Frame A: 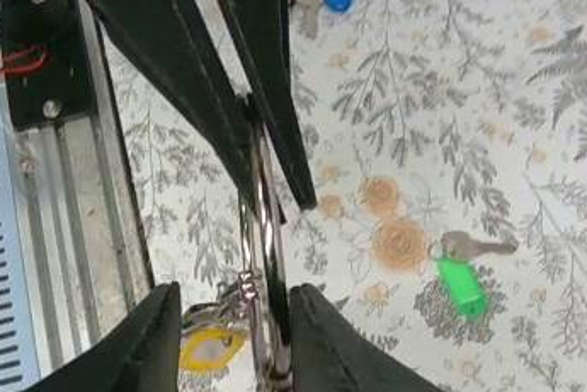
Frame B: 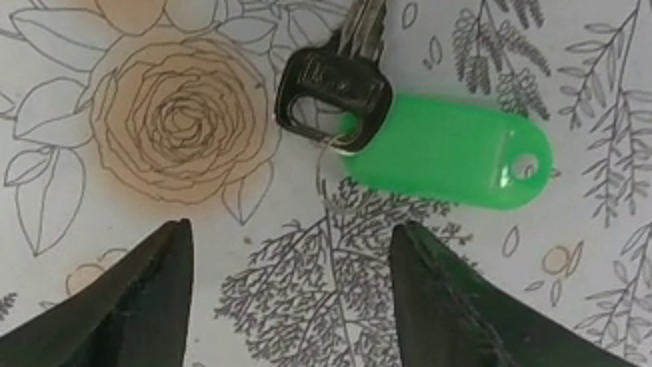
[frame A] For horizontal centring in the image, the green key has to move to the left.
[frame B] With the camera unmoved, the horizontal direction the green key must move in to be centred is left.
